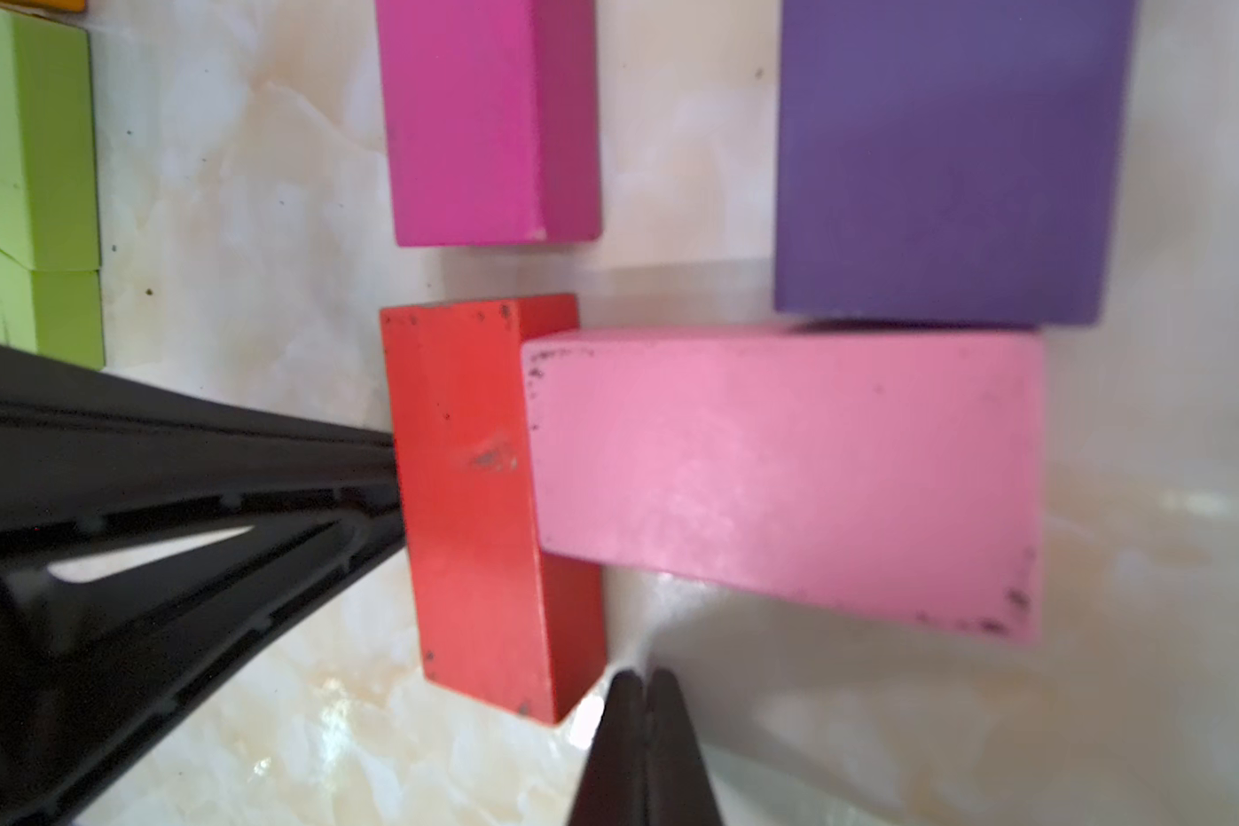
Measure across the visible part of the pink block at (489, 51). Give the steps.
Real size ~ 3.1 cm
Endpoints: (381, 55), (595, 48)
Apparent size = sqrt((595 - 381)**2 + (55 - 48)**2) = 214 px
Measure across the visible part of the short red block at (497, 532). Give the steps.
Real size ~ 5.8 cm
Endpoints: (477, 302), (513, 710)
Apparent size = sqrt((513 - 477)**2 + (710 - 302)**2) = 410 px
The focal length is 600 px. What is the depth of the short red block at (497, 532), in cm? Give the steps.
Depth = focal length * real size / apparent size = 600 * 5.8 / 410 = 8.5 cm
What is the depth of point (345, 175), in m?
0.119
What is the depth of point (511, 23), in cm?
7.7
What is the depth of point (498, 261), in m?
0.103
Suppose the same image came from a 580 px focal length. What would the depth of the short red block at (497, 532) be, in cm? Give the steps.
Depth = focal length * real size / apparent size = 580 * 5.8 / 410 = 8.2 cm
